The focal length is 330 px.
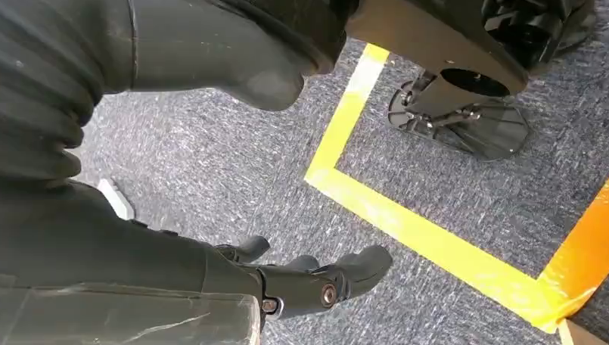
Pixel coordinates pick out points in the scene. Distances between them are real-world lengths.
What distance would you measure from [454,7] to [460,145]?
452 mm

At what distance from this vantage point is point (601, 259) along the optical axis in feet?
1.472

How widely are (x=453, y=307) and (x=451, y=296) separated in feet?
0.060

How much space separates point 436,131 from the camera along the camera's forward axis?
582 mm

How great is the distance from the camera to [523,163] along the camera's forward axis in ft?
1.694

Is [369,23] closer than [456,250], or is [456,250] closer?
[369,23]

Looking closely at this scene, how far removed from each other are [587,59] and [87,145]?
5.463 feet

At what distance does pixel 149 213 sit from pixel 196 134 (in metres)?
0.318

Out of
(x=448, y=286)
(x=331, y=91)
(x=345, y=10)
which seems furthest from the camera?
(x=331, y=91)

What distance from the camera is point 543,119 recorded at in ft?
1.671

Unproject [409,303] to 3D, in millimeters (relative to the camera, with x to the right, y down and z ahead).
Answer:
(189, 235, 583)

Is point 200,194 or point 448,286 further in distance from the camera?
point 200,194

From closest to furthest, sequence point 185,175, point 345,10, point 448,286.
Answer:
point 345,10
point 448,286
point 185,175

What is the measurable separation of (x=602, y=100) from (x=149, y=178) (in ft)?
3.805

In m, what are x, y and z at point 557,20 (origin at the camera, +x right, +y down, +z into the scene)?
(0.142, -0.085, 0.183)

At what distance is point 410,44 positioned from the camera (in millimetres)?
204

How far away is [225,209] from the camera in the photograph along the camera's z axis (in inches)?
34.81

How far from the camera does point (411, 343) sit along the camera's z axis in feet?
1.871

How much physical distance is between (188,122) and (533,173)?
3.011 feet

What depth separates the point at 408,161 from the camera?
625 mm

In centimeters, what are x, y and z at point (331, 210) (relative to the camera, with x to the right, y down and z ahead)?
(5.8, 8.2, 70.2)

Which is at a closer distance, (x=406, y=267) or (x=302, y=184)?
(x=406, y=267)

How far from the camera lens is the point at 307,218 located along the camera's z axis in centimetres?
73.4
